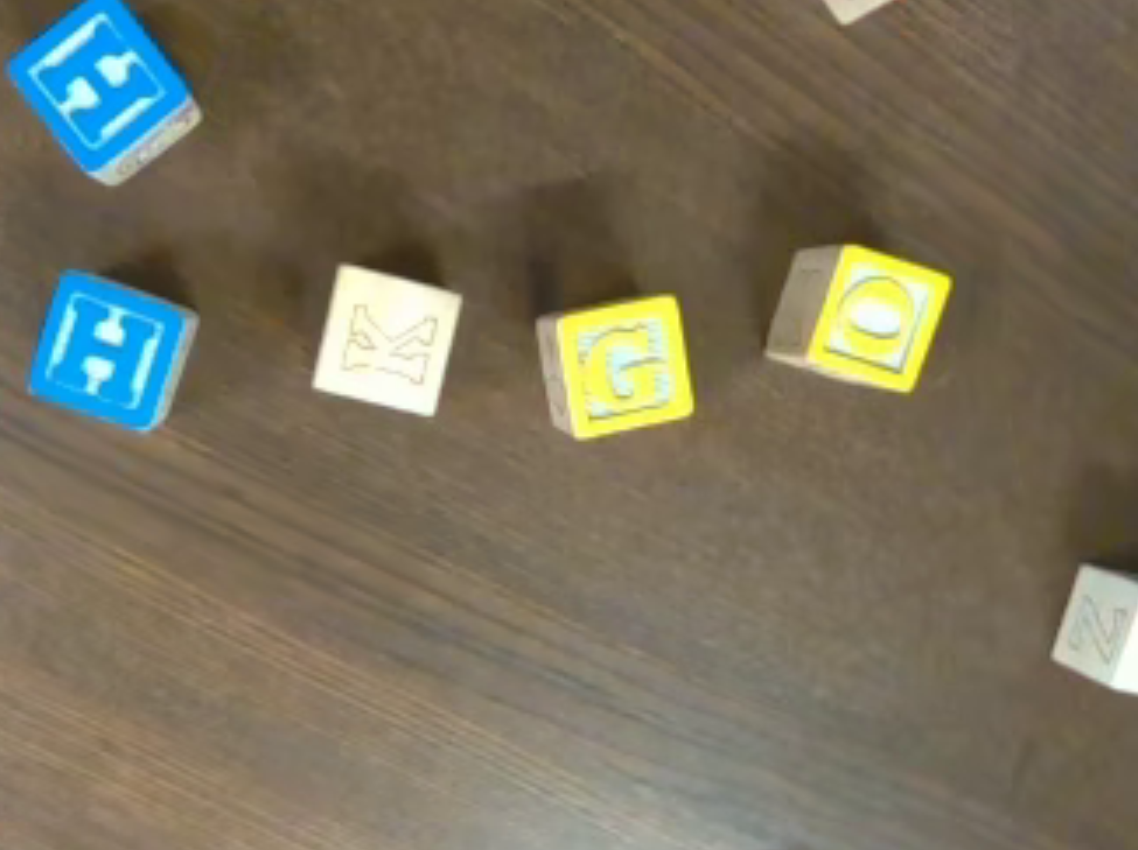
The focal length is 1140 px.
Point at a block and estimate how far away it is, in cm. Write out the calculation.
Location: (96, 82)
Endpoints: (53, 133), (157, 50)
Size in pixels = sqrt((157 - 53)^2 + (133 - 50)^2) = 133 px
Real size: about 3.0 cm
Depth = focal length * real size / size in pixels = 1140 * 3.0 / 133 = 25.7 cm
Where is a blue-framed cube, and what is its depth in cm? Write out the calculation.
Location: (120, 334)
Endpoints: (46, 329), (177, 376)
Size in pixels = sqrt((177 - 46)^2 + (376 - 329)^2) = 139 px
Real size: about 3.2 cm
Depth = focal length * real size / size in pixels = 1140 * 3.2 / 139 = 26.2 cm
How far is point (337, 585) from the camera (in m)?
0.315
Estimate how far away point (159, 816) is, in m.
0.323
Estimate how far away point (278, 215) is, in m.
0.294
